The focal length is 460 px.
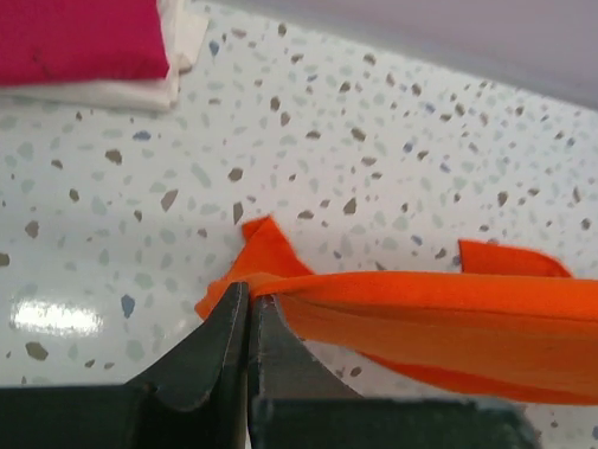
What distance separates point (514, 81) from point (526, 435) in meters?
0.791

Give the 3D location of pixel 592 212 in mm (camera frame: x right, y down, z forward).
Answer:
(423, -17, 679)

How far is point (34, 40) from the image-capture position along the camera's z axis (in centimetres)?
42.3

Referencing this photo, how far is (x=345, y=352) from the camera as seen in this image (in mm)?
487

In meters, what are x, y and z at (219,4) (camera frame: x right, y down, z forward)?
(-0.103, -0.286, 0.588)

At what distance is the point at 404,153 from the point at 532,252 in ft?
0.684

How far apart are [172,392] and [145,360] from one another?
0.389 meters

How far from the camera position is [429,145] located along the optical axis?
620 millimetres

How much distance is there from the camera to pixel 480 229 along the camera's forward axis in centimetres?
60.1

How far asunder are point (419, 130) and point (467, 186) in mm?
97

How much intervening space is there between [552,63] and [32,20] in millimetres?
695

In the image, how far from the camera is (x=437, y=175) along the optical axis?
60.7 centimetres

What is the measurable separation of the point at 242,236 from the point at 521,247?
372mm

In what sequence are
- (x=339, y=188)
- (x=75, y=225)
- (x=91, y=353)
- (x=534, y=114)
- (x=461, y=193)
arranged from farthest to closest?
(x=534, y=114), (x=461, y=193), (x=339, y=188), (x=75, y=225), (x=91, y=353)

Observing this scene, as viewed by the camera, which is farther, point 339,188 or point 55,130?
point 339,188

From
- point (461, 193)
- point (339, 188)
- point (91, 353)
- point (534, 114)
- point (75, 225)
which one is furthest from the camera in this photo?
point (534, 114)

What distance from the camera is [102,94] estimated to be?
0.468 m

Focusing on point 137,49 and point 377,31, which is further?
point 377,31

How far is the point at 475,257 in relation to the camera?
0.579 m

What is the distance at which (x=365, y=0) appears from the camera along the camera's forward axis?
1.992 ft

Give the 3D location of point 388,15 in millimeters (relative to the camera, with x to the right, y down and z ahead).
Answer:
(123, -285, 629)

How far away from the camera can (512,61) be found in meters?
0.699

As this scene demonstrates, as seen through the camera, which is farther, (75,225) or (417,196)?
(417,196)
